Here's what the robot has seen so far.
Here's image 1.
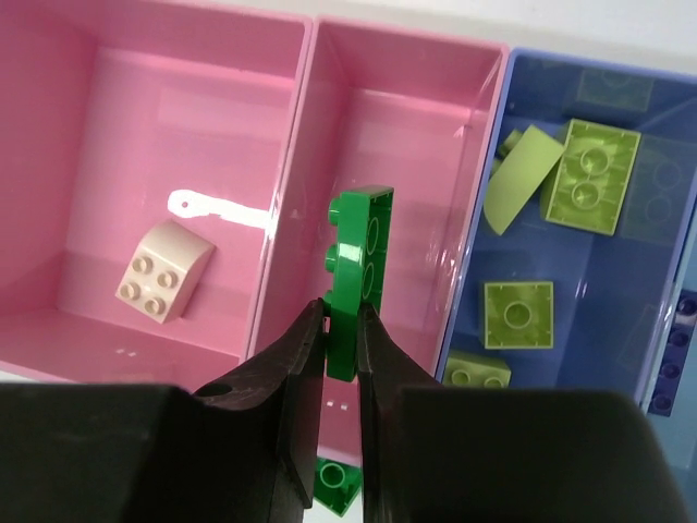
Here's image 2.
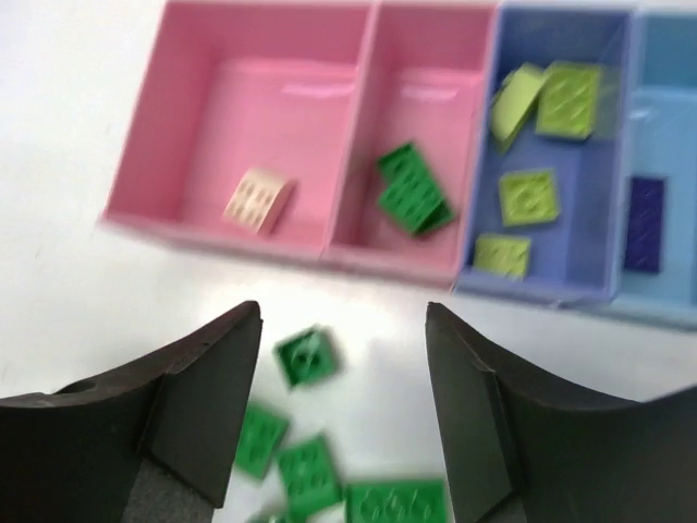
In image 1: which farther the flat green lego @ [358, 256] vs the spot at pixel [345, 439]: spot at pixel [345, 439]
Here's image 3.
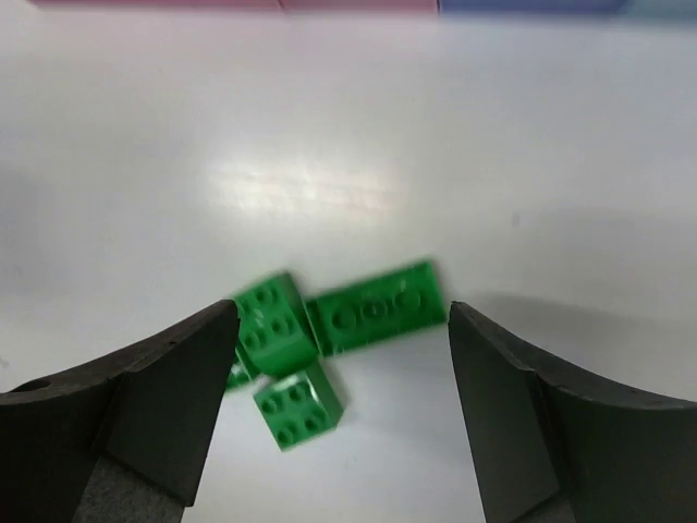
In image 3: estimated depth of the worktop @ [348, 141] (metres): 0.204
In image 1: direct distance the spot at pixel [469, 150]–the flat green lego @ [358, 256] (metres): 0.094
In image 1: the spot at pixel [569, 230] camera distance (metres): 0.217
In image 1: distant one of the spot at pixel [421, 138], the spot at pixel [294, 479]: spot at pixel [421, 138]
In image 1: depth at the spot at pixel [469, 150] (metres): 0.196
